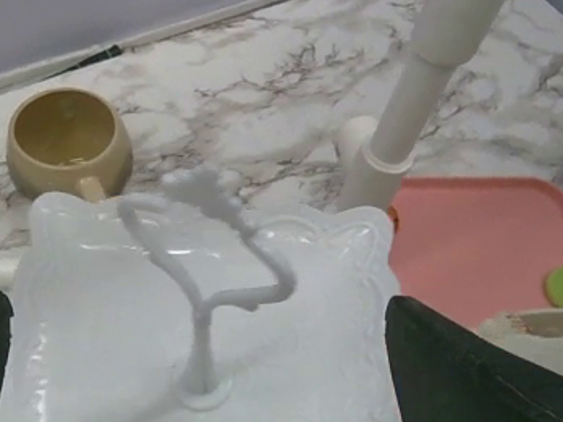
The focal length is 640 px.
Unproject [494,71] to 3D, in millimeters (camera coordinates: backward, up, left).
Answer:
(-731, 154, -235)

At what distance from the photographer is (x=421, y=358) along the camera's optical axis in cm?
12.6

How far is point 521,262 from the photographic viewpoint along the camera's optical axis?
0.589m

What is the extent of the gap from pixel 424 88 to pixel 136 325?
0.672ft

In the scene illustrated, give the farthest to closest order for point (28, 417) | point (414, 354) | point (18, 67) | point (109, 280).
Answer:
point (18, 67) → point (109, 280) → point (28, 417) → point (414, 354)

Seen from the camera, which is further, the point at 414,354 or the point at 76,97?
the point at 76,97

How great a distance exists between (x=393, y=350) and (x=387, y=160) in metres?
0.266

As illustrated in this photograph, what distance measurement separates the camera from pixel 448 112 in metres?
0.687

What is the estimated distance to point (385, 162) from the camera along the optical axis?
0.401 metres

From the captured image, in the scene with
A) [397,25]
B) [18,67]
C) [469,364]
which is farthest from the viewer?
[397,25]

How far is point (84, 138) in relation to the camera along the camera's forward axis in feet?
1.748

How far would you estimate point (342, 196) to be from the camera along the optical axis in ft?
1.475

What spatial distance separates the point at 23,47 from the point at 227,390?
20.43 inches

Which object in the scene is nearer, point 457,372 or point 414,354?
point 457,372

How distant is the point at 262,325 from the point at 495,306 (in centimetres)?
37.3

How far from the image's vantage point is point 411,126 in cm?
37.6

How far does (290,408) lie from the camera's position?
0.226 m

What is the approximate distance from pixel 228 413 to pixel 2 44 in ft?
1.703

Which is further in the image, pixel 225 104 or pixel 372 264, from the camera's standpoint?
pixel 225 104

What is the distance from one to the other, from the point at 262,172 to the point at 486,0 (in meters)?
0.332

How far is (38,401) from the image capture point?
0.695ft

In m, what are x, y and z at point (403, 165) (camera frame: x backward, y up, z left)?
(-0.404, 0.028, -0.075)

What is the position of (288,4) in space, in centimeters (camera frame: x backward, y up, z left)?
(-74.7, 24.0, -0.7)
